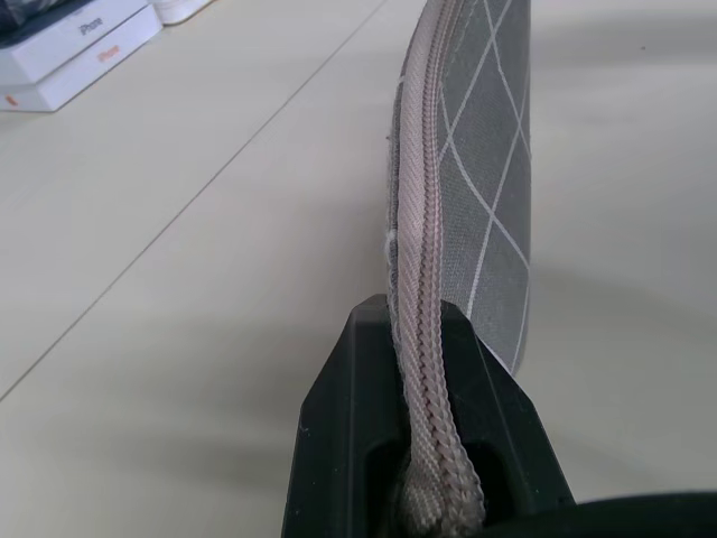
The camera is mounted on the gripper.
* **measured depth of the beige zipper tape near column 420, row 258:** 0.066 m
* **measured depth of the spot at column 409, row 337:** 0.063 m
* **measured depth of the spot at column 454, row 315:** 0.072 m
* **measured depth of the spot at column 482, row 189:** 0.118 m
